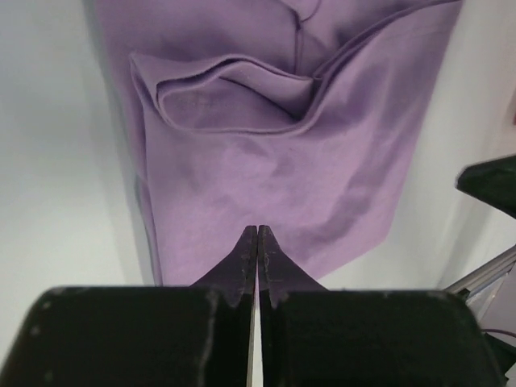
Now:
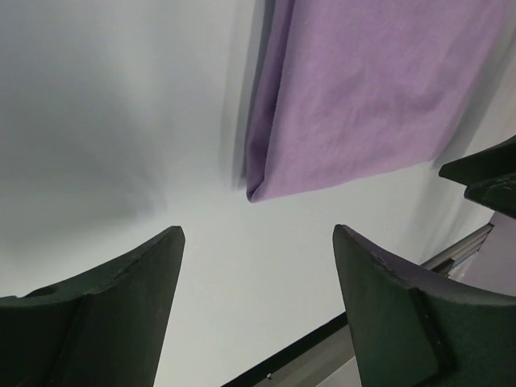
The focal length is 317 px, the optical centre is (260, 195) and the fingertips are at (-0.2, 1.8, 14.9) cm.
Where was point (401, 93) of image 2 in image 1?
[302, 232]
